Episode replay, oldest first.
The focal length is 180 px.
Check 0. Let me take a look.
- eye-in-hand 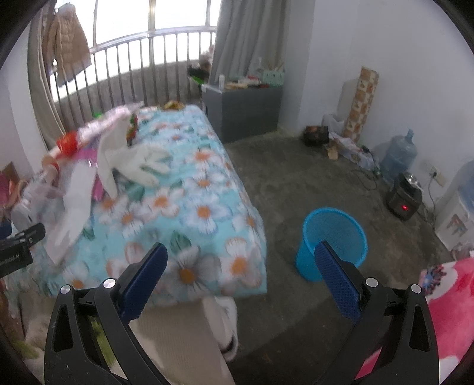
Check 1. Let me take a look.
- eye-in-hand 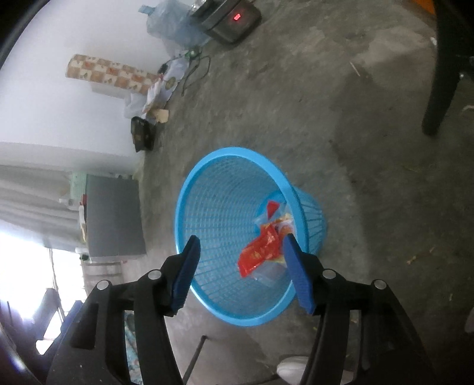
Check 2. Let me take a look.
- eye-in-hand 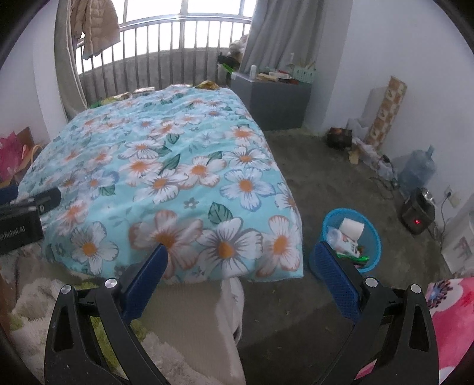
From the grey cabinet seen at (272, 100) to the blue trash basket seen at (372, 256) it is 116cm.
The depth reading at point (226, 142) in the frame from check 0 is 135cm.
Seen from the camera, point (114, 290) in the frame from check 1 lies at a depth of 6cm.
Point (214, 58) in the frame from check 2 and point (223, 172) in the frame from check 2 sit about 242cm from each other.
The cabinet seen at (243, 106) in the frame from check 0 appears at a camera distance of 121cm.
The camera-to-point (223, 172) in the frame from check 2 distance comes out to 24cm.
